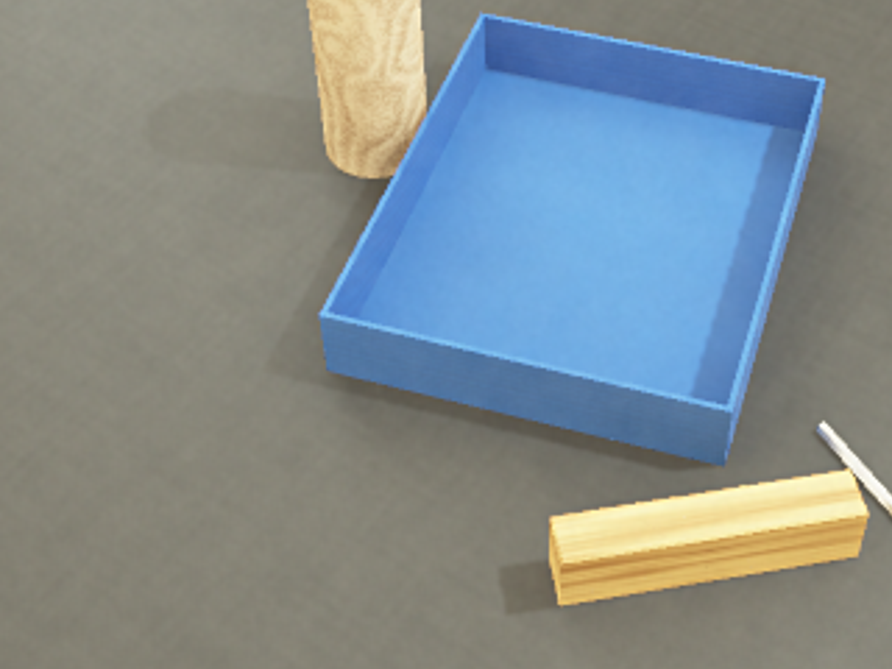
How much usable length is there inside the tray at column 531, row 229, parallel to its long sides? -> 16.7 cm.
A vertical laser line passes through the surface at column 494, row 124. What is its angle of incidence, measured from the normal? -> 0°.
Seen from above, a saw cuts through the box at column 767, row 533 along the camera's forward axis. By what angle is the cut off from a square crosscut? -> 8°.
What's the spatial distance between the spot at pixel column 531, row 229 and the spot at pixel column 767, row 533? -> 16.7 cm.
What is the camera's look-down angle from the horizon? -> 49°.
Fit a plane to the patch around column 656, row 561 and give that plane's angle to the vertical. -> 1°.
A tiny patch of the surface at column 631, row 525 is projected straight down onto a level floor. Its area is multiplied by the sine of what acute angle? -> 90°.
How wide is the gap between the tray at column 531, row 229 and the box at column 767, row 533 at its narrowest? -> 2.5 cm.
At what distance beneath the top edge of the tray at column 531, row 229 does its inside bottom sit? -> 2.7 cm.
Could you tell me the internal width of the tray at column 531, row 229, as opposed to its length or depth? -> 13.7 cm.
